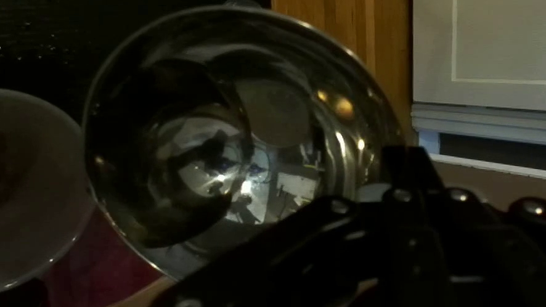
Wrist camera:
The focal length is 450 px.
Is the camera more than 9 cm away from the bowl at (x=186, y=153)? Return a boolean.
true
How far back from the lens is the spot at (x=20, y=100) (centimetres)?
23.0 cm
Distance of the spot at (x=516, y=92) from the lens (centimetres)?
165.8 cm
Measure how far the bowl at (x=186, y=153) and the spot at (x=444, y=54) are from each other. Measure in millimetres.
1849 mm
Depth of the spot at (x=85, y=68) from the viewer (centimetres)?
41.8 cm
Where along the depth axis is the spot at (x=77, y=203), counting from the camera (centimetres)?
27.4 cm
